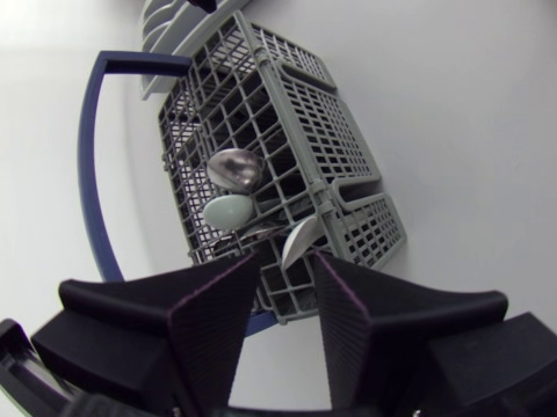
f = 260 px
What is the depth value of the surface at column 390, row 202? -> 218 mm from the camera.
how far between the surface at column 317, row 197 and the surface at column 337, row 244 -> About 28 mm, straight-line.
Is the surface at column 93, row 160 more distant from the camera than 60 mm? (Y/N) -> Y
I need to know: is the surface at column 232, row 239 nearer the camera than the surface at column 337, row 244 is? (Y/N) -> N
